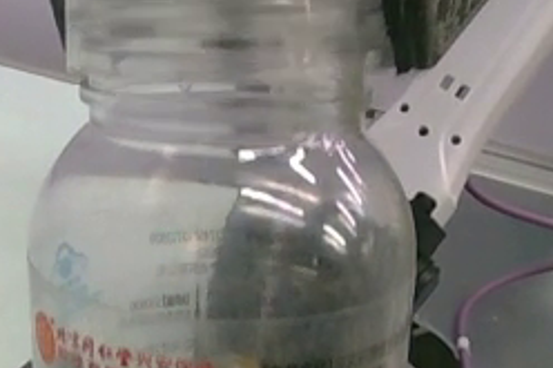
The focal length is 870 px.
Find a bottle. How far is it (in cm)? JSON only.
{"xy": [226, 246], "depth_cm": 10.0}
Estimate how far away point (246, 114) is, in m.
0.100
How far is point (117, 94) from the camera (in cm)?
10.3
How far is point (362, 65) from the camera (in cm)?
10.6
